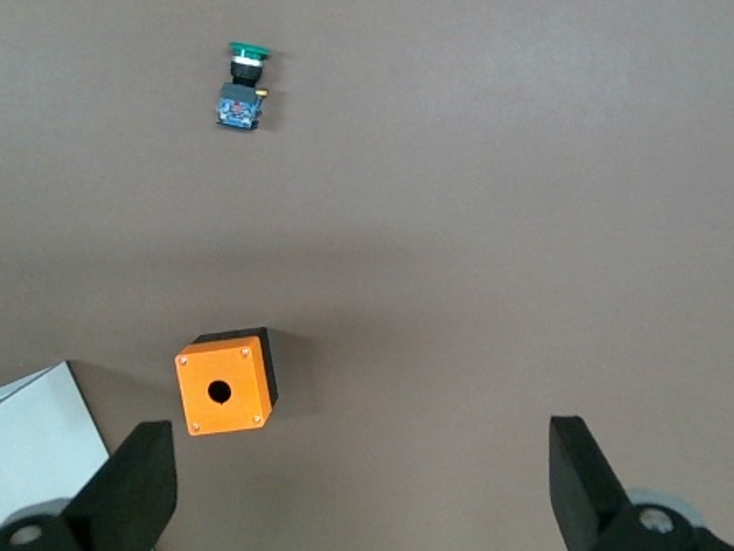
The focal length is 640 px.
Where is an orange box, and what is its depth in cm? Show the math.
Pixel: (226, 376)
Opposite edges: (220, 334), (233, 429)
Size in the image = √((233 - 220)² + (429 - 334)²) = 96 px
True size ≈ 8.9 cm
Distance from the camera = focal length × true size / size in the image = 640 × 8.9 / 96 = 59.3 cm
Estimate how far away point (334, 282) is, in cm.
64.1
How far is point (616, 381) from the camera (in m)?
0.643
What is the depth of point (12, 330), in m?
0.654
